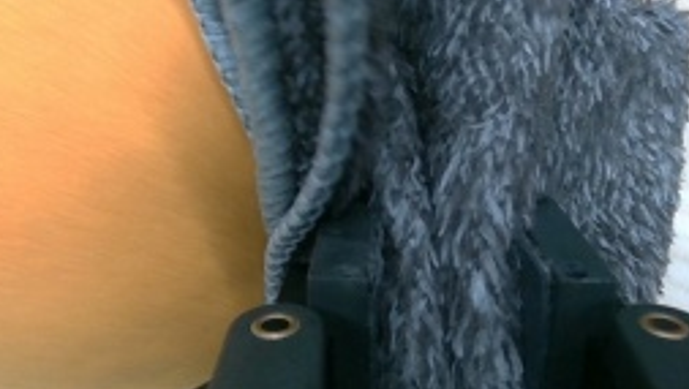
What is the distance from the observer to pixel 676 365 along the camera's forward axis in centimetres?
6.1

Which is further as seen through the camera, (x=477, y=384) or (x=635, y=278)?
(x=635, y=278)

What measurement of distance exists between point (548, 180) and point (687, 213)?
0.309 ft

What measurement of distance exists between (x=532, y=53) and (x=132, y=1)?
6.4 cm

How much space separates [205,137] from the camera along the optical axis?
3.85 inches

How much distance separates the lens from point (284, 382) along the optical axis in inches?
2.39

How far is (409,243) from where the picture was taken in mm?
86

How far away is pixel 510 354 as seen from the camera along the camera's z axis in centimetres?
8.1

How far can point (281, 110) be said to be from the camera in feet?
0.29

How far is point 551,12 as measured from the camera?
0.09m

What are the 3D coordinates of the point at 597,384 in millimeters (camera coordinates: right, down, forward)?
(32, 24, 72)

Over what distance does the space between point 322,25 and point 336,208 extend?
2.7 centimetres

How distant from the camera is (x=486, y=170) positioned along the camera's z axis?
0.282 ft

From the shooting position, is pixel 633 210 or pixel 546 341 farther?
pixel 633 210

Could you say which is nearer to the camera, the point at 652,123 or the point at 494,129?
the point at 494,129

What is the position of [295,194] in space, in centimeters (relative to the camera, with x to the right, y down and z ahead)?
(-0.7, 0.0, 9.4)

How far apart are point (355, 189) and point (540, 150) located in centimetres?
3.1

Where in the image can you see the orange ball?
[12, 123]

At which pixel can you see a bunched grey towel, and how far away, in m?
(461,112), 0.089 m
